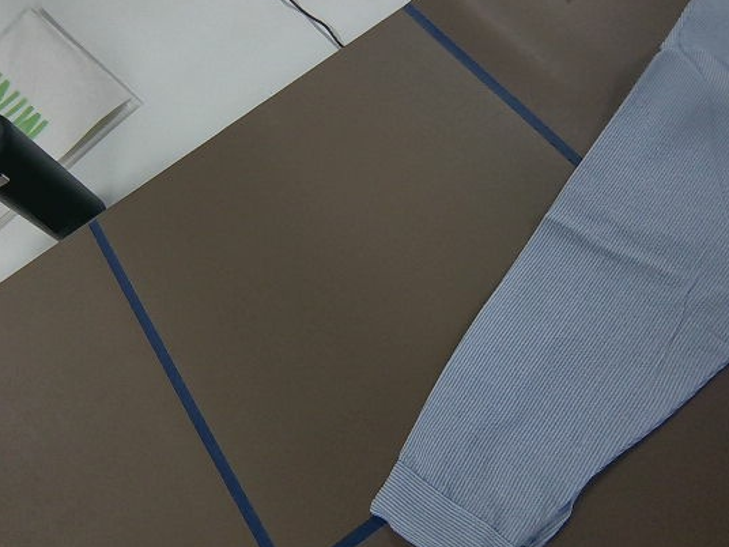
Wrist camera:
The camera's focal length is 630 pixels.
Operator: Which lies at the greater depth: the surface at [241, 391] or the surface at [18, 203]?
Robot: the surface at [18, 203]
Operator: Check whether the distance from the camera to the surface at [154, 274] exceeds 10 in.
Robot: yes
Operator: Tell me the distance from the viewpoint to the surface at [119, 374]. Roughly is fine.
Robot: approximately 22 in
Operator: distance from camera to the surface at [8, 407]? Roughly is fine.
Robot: approximately 23 in
